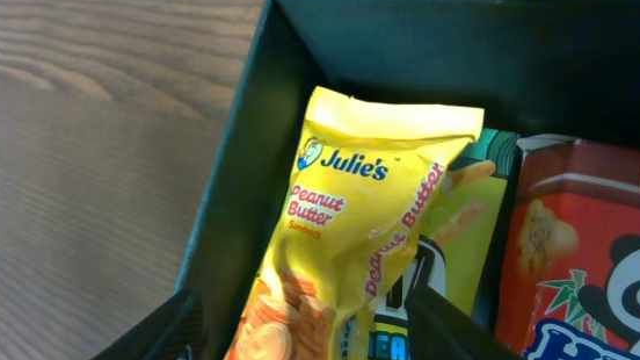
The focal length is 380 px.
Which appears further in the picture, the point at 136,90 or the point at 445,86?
the point at 136,90

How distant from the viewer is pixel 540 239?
11.2 centimetres

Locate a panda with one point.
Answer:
[594,274]

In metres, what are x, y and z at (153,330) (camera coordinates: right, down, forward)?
(-0.032, 0.029, 0.071)

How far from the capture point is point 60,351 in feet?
0.699

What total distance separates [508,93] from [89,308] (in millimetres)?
239

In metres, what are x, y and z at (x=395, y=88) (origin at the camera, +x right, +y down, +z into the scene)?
(0.030, -0.036, 0.149)

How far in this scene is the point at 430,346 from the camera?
0.077m

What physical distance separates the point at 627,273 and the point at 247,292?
0.112 m

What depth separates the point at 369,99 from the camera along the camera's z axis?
6.46 inches

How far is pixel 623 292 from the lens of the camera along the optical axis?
99 mm

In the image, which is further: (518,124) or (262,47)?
(518,124)

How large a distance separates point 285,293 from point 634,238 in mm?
96

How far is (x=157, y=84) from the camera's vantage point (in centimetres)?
22.8

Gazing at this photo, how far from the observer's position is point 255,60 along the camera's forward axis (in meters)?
0.114

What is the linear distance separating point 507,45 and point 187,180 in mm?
166

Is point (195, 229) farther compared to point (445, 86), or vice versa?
point (445, 86)

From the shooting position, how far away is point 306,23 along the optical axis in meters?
0.125
